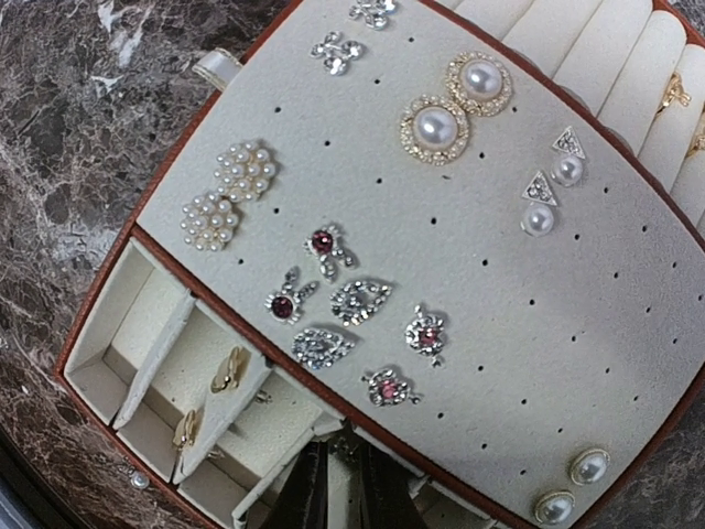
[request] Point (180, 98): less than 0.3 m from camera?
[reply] Yes
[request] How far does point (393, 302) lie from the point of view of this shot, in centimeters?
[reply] Its depth is about 8.0 cm.
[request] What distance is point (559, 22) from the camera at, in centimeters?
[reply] That's 7.4 cm.
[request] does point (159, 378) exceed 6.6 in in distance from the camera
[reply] No
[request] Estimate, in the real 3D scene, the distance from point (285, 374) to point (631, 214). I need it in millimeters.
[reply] It's about 92 mm.
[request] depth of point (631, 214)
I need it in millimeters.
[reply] Looks like 72 mm.
